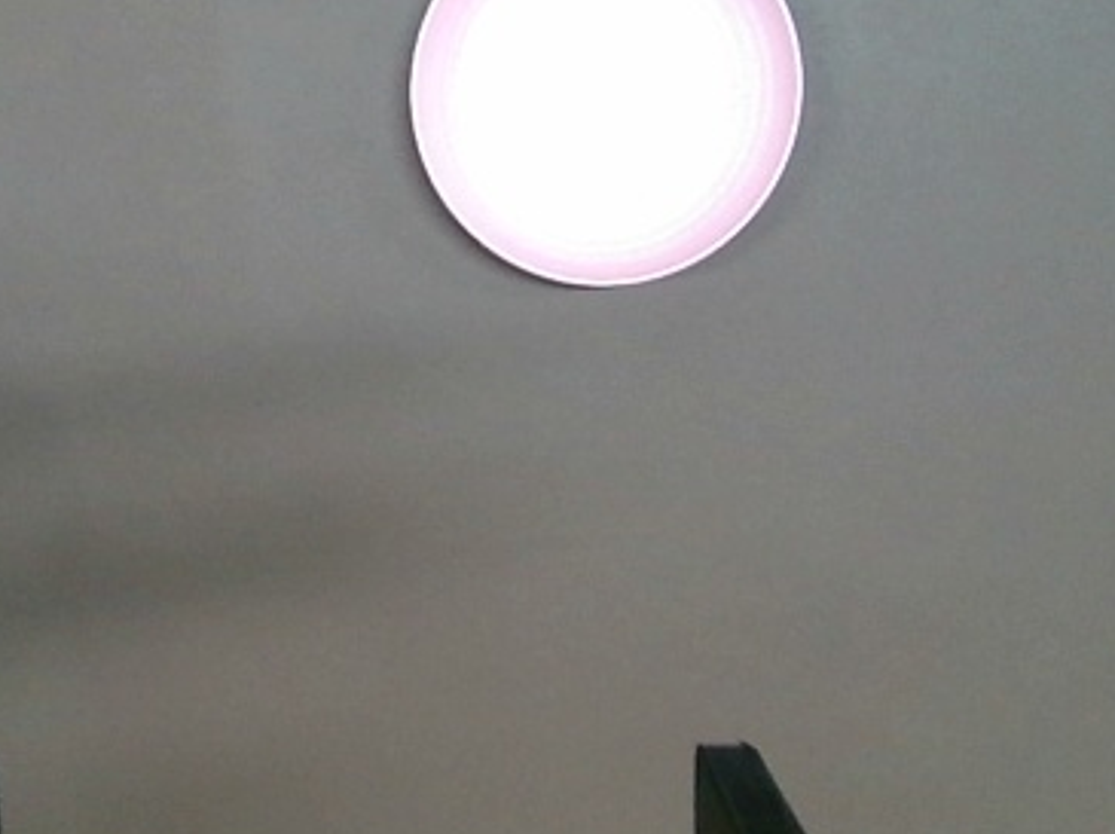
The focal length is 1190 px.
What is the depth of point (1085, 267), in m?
0.620
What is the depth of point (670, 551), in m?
0.651
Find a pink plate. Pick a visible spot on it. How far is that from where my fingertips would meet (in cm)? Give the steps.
Where the fingertips would meet: at (348, 768), depth ≈ 16.4 cm
Pink plate: at (606, 65), depth ≈ 60.8 cm
Ahead = object depth - fingertip depth = 60.8 - 16.4 = 44.4 cm
Right of the fingertips ≈ 10.3 cm
Down from the fingertips ≈ -20.0 cm
Straight-line distance = √(ahead² + right² + down²) = √(44.4² + 10.3² + (-20.0)²) = 49.8 cm
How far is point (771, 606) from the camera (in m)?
0.653
